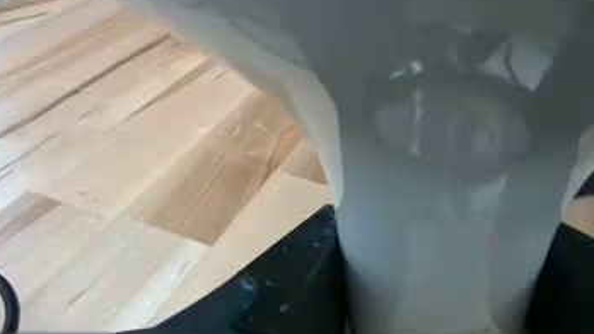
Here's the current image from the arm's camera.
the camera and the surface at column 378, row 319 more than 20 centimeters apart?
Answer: No.
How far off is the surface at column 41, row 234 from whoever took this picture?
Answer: Approximately 21.5 centimeters.
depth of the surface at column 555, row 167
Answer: Approximately 6.3 centimeters.
